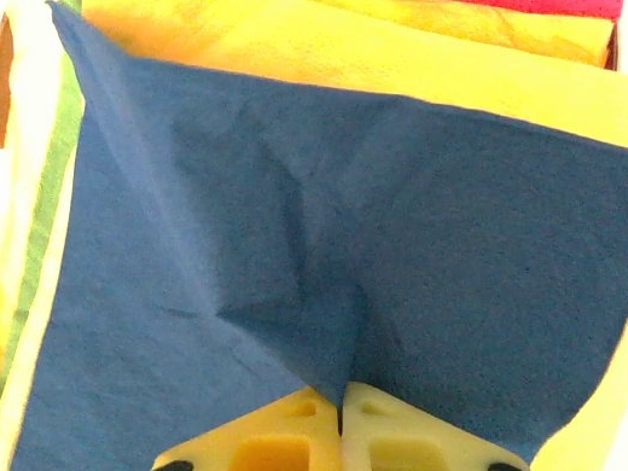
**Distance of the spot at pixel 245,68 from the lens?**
about 14.6 cm

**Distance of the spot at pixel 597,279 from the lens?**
about 11.5 cm

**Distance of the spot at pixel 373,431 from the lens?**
about 7.1 cm

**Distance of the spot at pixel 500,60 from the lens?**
about 12.2 cm

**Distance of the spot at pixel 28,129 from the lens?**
about 17.6 cm

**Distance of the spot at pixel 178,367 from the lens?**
about 15.6 cm

